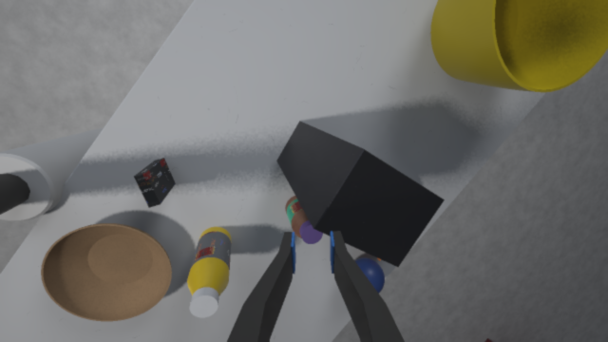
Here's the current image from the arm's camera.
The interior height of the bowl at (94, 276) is 0.04 m.
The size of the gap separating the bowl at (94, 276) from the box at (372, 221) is 0.20 m.
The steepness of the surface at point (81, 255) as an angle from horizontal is 36 degrees.
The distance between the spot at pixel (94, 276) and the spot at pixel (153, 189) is 0.21 m.
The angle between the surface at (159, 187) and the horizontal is 90 degrees.
